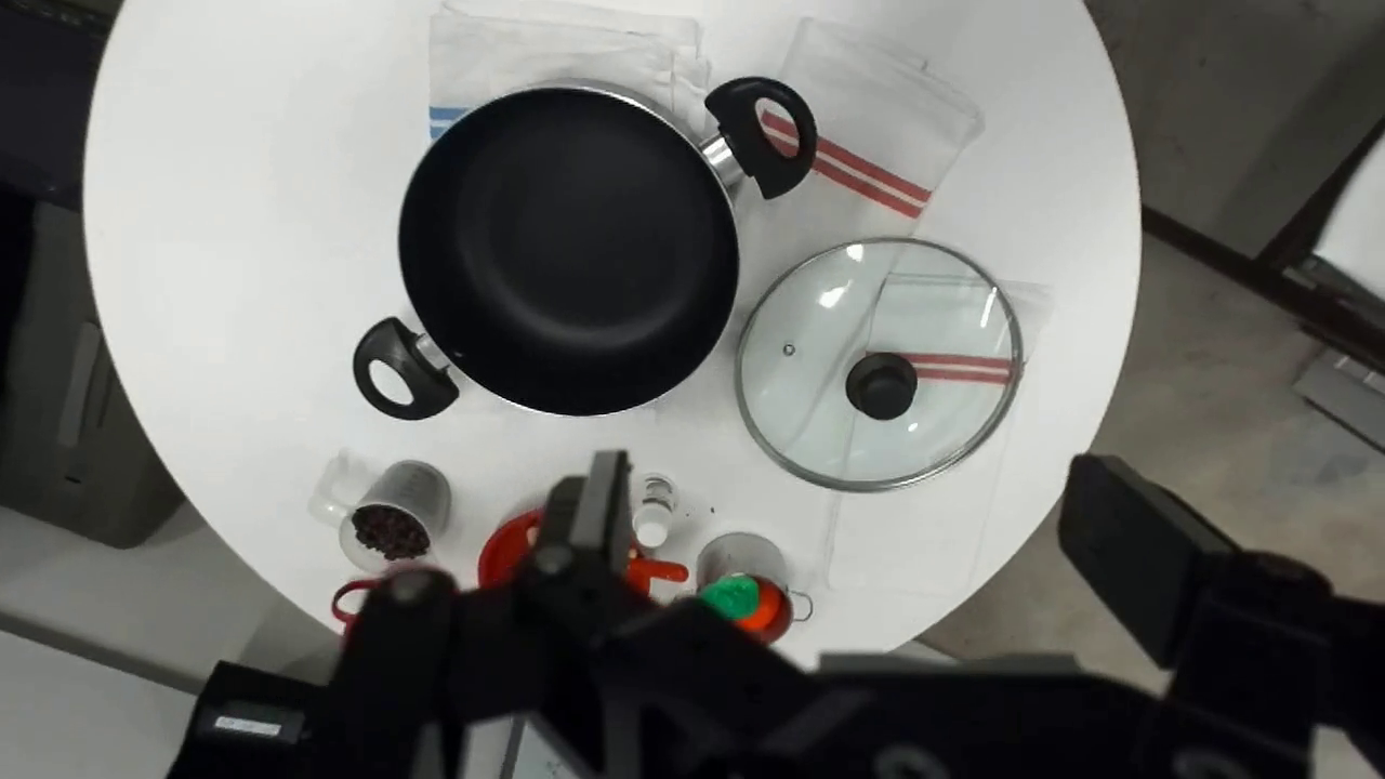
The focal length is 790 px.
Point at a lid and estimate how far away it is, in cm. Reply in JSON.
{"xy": [882, 358], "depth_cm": 69.7}
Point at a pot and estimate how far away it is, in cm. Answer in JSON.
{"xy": [569, 252], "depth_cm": 67.4}
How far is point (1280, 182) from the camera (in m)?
1.448
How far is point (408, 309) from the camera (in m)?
0.708
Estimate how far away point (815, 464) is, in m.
0.761
